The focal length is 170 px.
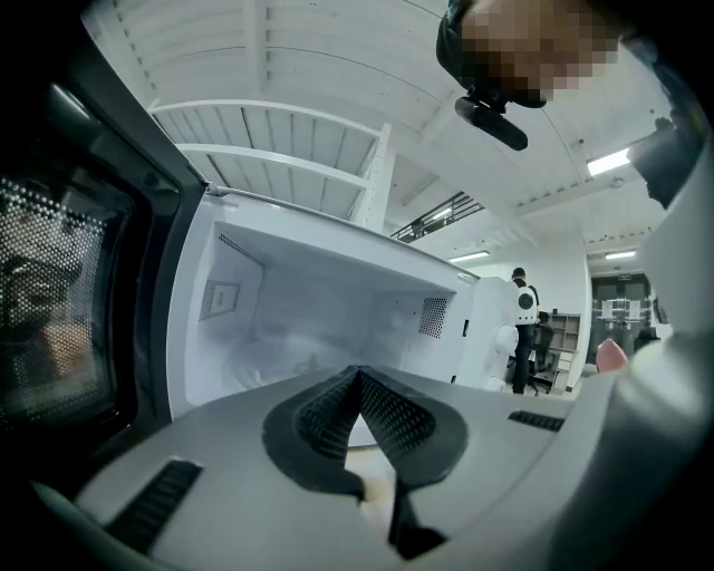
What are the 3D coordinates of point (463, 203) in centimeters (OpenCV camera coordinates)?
(251.0, -194.8, 338.1)

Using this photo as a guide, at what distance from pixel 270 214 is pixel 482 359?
287 mm

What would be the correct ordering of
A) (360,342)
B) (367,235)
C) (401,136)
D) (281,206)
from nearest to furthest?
1. (281,206)
2. (367,235)
3. (360,342)
4. (401,136)

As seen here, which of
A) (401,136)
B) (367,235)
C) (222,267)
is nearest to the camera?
(367,235)

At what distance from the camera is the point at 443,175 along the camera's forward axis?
1698 mm

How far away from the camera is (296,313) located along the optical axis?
1.256 ft

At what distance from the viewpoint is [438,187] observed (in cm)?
380.6

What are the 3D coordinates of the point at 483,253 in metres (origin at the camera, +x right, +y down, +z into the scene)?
(2.926, -0.741, 3.352)

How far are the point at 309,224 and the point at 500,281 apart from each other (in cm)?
24.1

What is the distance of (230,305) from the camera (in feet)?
0.847

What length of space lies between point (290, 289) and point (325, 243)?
0.870ft

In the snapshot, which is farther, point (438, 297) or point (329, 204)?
point (329, 204)

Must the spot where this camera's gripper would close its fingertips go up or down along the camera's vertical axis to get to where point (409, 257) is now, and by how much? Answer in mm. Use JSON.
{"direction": "up", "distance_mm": 84}

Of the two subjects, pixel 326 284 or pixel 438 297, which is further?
pixel 326 284

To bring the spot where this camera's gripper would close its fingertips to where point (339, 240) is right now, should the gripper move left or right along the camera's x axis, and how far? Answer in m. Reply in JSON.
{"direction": "left", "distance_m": 0.024}

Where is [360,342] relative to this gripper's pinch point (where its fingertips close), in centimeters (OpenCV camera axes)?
(0.1, 9.4, 30.8)

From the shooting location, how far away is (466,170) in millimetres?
1739

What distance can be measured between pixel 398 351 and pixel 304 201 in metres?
1.134

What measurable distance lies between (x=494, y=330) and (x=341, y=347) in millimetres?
329

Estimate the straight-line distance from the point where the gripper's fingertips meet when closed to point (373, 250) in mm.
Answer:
100

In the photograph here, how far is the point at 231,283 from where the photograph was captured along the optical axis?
0.810ft

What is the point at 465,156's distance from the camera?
63.03 inches

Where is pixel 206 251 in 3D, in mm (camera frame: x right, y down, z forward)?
(-133, -30, 119)

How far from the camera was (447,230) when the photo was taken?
3556 millimetres

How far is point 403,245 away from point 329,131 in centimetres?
117.9

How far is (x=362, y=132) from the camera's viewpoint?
811 mm

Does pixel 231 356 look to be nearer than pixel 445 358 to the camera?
No
